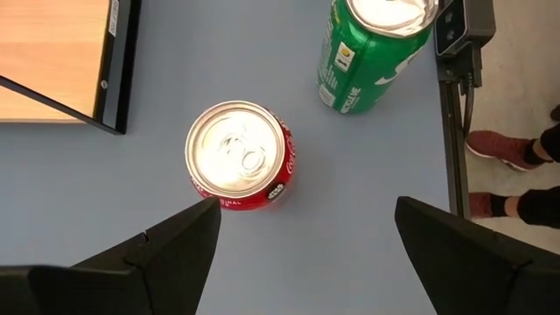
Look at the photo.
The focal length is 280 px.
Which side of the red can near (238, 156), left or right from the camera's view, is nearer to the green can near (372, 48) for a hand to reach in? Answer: right
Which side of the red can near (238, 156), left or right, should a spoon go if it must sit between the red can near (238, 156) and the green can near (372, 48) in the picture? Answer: right
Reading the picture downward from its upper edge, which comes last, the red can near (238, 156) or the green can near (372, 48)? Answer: the red can
